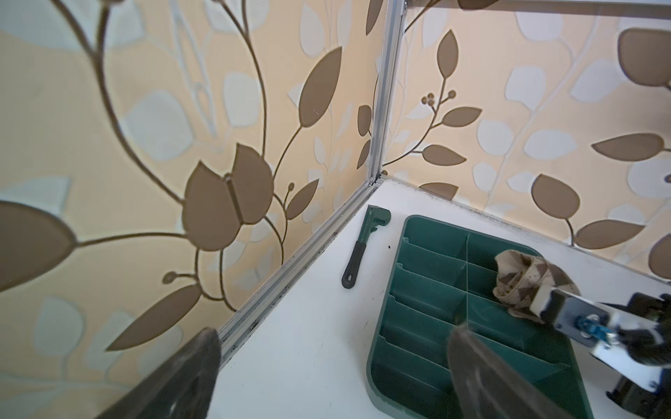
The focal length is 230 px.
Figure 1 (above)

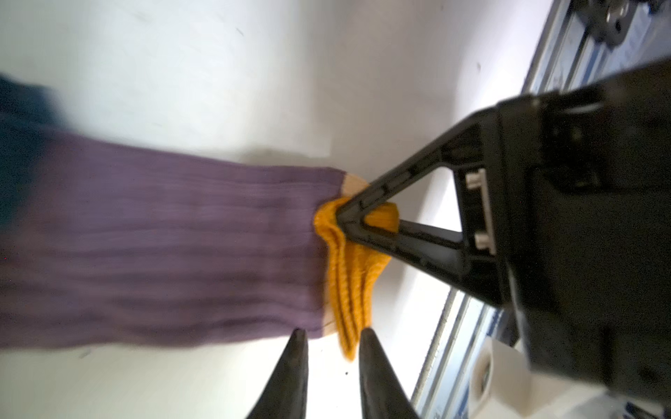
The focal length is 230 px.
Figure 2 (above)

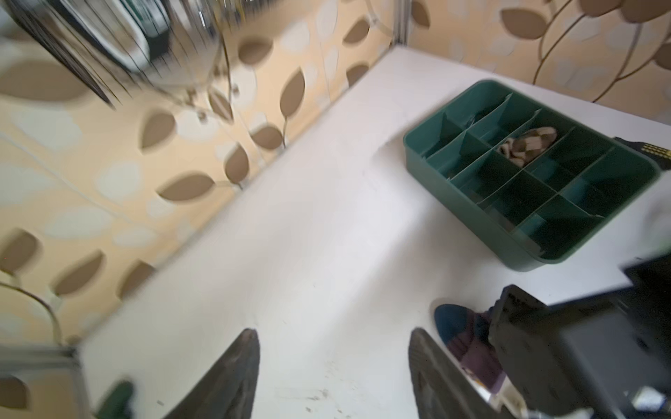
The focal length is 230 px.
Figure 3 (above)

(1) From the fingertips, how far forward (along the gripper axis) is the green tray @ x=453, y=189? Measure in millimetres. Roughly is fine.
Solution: 304 mm.
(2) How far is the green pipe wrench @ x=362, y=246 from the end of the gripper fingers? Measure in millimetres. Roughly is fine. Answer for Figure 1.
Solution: 411 mm.
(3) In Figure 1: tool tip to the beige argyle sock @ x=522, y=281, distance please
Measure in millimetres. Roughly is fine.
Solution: 359 mm.
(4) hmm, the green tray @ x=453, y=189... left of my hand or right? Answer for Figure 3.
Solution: Right.
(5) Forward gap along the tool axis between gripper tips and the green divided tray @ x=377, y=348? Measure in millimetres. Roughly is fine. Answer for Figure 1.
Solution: 151 mm.
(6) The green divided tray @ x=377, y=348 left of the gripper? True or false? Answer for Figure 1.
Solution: False.
